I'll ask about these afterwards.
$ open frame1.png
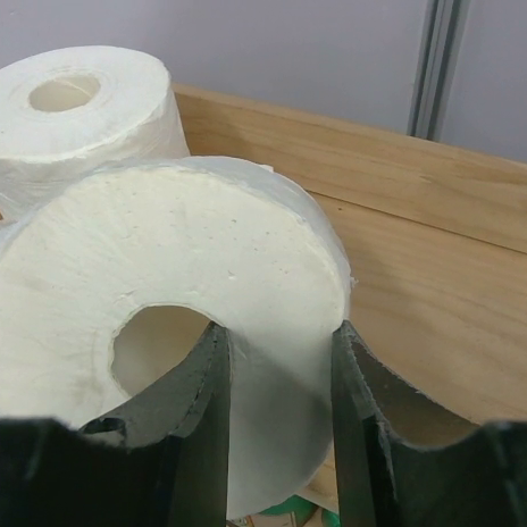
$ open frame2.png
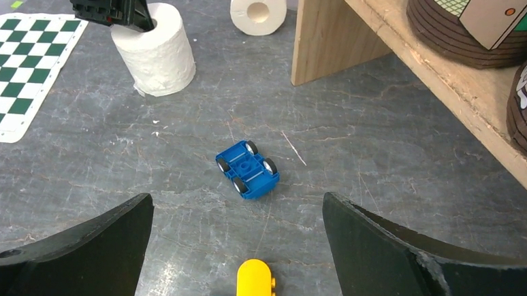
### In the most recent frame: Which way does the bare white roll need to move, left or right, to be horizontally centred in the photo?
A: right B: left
A

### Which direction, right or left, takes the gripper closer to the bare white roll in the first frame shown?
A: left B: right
A

